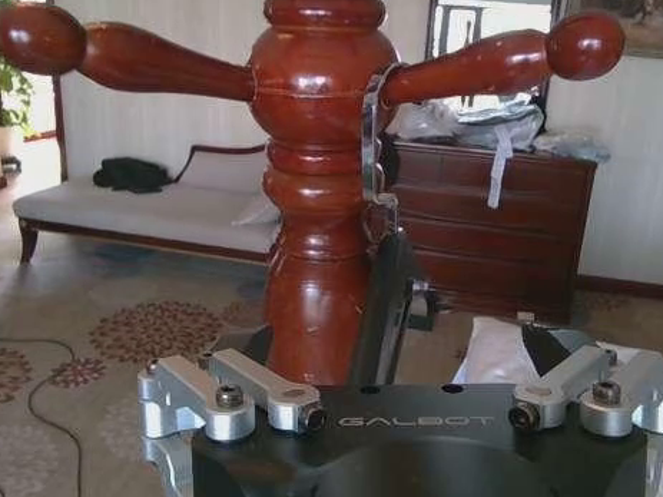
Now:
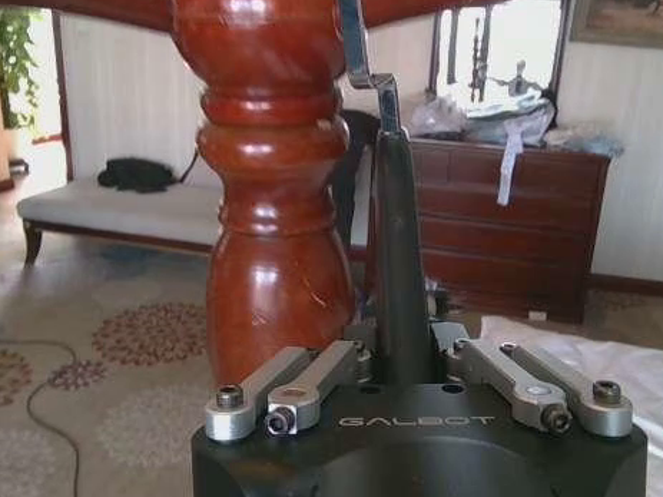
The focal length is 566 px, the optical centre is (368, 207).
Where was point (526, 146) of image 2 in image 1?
[515, 151]
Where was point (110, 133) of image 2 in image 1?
[106, 133]
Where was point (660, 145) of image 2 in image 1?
[645, 150]
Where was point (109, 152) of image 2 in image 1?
[104, 152]
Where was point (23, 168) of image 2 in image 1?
[15, 166]
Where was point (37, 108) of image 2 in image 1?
[30, 105]
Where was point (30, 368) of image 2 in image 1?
[30, 366]
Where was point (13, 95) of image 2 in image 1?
[6, 93]
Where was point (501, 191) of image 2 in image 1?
[491, 194]
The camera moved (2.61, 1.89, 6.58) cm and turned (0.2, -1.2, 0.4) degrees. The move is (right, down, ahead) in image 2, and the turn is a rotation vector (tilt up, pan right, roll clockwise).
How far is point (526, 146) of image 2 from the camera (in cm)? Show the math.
Match in image 1: (515, 151)
Lens distortion: small
With the camera's turn undone = (515, 151) rotated by (-0.2, 1.2, -0.4) degrees = (527, 152)
Shift in y = 152 - 146 = 6 px, too small to triangulate
Estimated depth ~ 281.4 cm
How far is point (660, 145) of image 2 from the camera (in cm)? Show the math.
Match in image 1: (645, 150)
Lens distortion: small
With the camera's turn undone = (645, 150) rotated by (-0.2, 1.2, -0.4) degrees = (659, 149)
Shift in y = 149 - 145 = 4 px, too small to triangulate
Estimated depth ~ 312.8 cm
